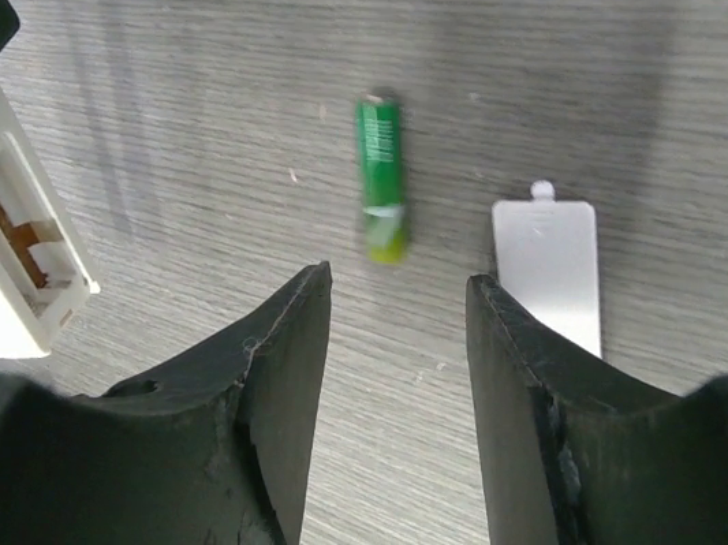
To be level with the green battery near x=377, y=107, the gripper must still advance 3 centimeters.
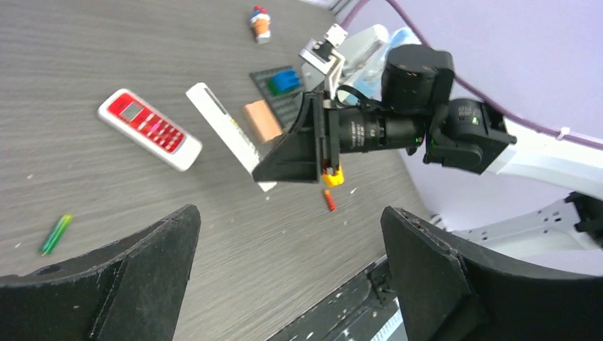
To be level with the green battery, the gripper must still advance 8 centimeters.
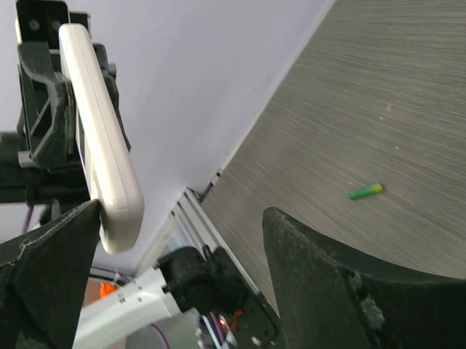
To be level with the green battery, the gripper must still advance 16 centimeters.
